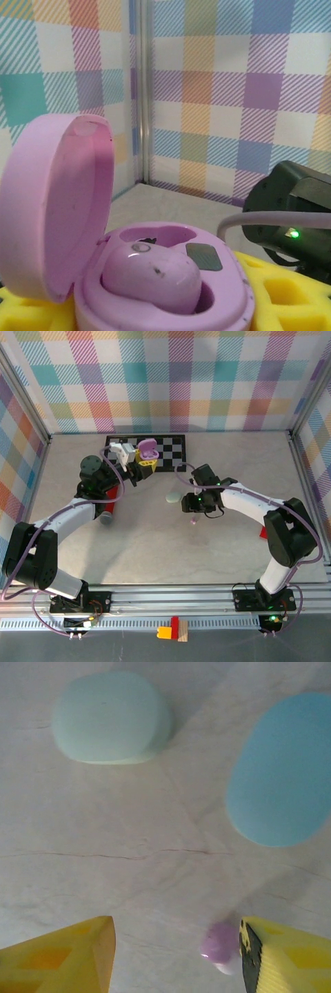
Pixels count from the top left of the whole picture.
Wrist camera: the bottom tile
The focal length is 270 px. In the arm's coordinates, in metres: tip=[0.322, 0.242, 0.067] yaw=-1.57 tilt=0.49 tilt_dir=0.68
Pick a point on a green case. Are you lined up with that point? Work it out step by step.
Green case: at (110, 717)
Where the gripper would land: (208, 886)
Error right in the picture ~ -0.039 m
Error up in the picture ~ 0.083 m
Picture right, in the arm's axes = (cos(yaw), sin(yaw)) = (cos(-1.57), sin(-1.57)) = (0.001, -1.000)
Picture up, in the arm's axes = (-sin(yaw), cos(yaw)) = (1.000, 0.001)
Move = error right * picture right + error up * picture up = -0.039 * (0.001, -1.000) + 0.083 * (1.000, 0.001) = (0.083, 0.039) m
New position = tip + move = (0.322, 0.242) + (0.083, 0.039) = (0.405, 0.281) m
Length of the move = sqrt(0.083**2 + 0.039**2) = 0.092 m
Lined up (within 0.02 m)? 0.092 >= 0.02, so no
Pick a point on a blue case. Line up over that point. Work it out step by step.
Blue case: at (293, 766)
Where the gripper would land: (208, 886)
Error right in the picture ~ 0.038 m
Error up in the picture ~ 0.057 m
Picture right, in the arm's axes = (cos(yaw), sin(yaw)) = (cos(-1.57), sin(-1.57)) = (0.001, -1.000)
Picture up, in the arm's axes = (-sin(yaw), cos(yaw)) = (1.000, 0.001)
Move = error right * picture right + error up * picture up = 0.038 * (0.001, -1.000) + 0.057 * (1.000, 0.001) = (0.057, -0.038) m
New position = tip + move = (0.322, 0.242) + (0.057, -0.038) = (0.379, 0.204) m
Length of the move = sqrt(0.057**2 + (-0.038)**2) = 0.069 m
Lined up before the move (within 0.02 m)? 0.069 >= 0.02, so no
